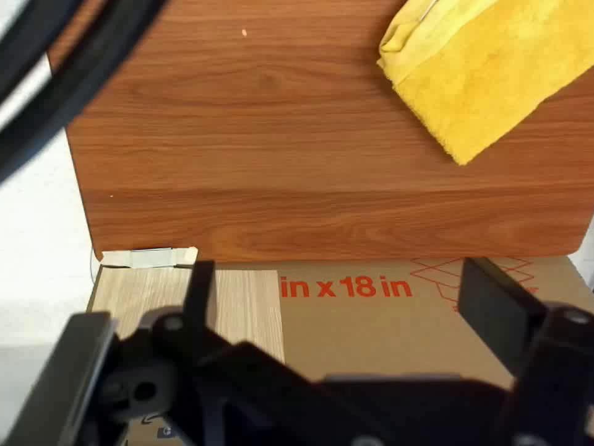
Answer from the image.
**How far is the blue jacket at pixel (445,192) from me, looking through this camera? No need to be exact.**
I can't find the blue jacket in this picture.

**i need the depth for the cloth at pixel (503,68)
No need to be exact.**
approximately 45 centimeters

